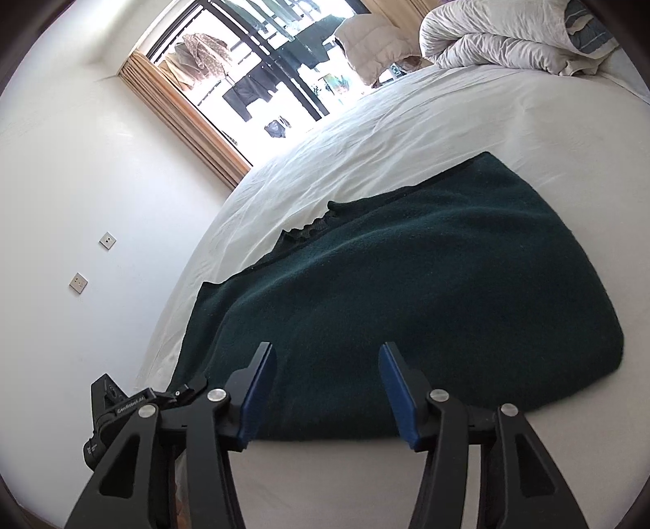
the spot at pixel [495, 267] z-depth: 14.2 centimeters.
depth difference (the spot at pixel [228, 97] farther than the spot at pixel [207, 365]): 237.8 centimeters.
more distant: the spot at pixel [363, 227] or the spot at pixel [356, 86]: The spot at pixel [356, 86].
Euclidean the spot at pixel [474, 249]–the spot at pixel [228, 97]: 362.7 centimeters.
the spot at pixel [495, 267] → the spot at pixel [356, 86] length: 322.1 centimeters.
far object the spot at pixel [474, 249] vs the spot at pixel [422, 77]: The spot at pixel [422, 77].
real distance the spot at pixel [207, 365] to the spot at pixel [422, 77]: 117.7 centimeters.
